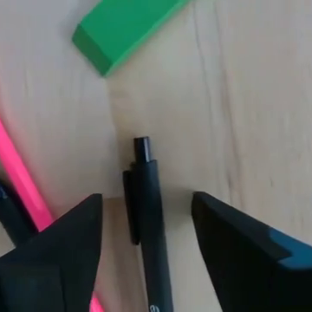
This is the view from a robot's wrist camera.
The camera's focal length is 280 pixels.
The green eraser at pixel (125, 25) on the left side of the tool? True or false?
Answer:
true
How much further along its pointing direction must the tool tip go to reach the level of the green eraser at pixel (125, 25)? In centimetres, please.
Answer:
0.8 centimetres
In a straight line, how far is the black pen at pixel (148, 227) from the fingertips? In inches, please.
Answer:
0.4 inches
